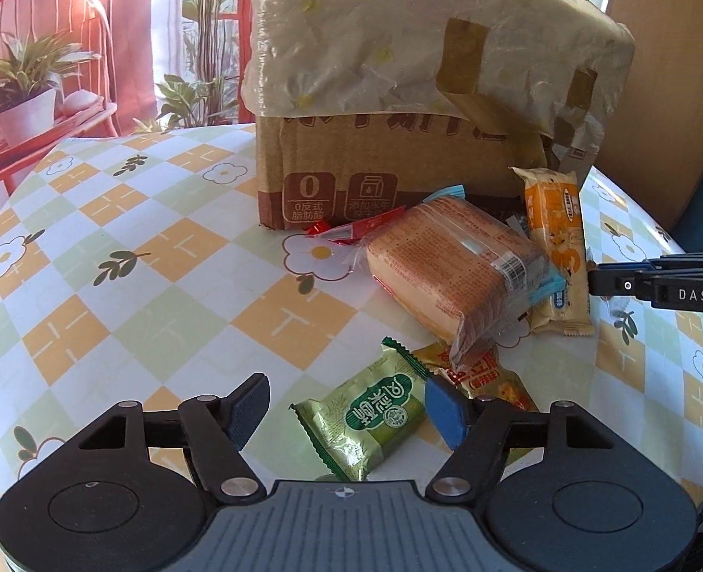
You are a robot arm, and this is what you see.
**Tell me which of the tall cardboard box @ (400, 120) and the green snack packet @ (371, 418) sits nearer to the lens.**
The green snack packet.

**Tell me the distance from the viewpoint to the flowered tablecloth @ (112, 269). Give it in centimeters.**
22.2 cm.

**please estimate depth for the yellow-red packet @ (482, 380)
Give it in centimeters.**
18.7 cm.

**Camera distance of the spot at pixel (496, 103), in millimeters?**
208 mm.

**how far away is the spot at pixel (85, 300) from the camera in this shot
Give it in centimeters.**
19.9 cm.

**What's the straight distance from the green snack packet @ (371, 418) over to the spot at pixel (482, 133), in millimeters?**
202 mm.

